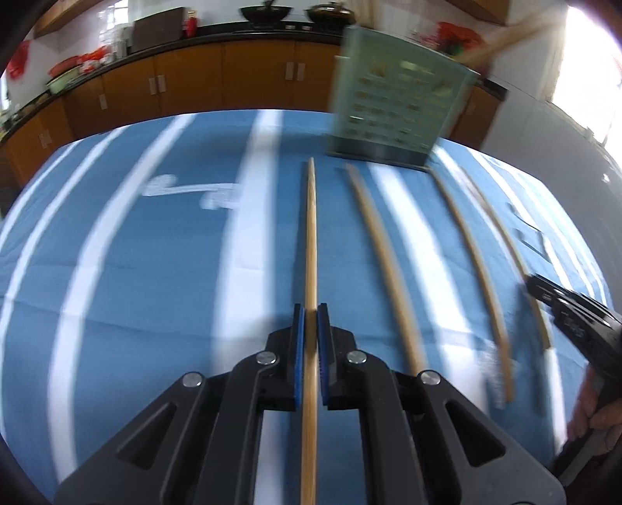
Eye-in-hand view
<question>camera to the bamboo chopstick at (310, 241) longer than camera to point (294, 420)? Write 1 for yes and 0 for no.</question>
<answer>1</answer>
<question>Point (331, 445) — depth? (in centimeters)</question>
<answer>Approx. 8.9 centimeters.</answer>
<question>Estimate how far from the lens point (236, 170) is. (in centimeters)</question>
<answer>Approx. 20.8 centimeters.</answer>
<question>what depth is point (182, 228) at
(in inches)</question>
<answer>Approx. 6.3 inches.</answer>
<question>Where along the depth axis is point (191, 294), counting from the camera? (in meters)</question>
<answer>Approx. 0.130 meters.</answer>
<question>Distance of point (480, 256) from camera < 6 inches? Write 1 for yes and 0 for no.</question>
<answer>0</answer>
